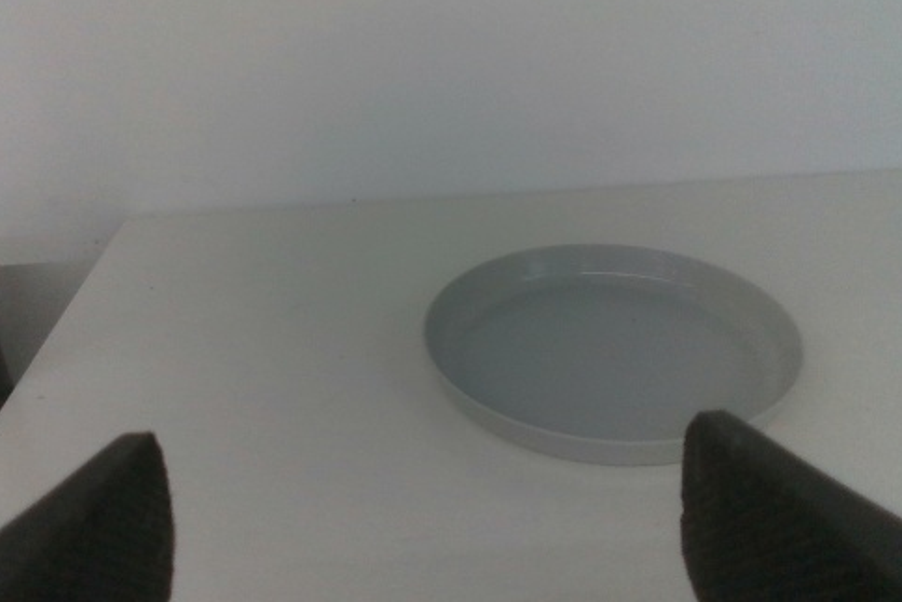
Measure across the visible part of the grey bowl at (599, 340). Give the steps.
Physical span ~ 18.2 cm
Edges: (428, 344), (800, 365)
Span in the image = sqrt((800 - 428)**2 + (365 - 344)**2) = 373 px
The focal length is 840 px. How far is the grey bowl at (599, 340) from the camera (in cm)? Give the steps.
Distance = focal length * physical span / span in the image = 840 * 18.2 / 373 = 41.0 cm
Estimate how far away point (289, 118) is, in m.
0.618
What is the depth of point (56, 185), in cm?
64.0
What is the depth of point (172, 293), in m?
0.537
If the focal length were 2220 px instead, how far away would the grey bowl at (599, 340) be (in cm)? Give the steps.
Distance = focal length * physical span / span in the image = 2220 * 18.2 / 373 = 108.3 cm
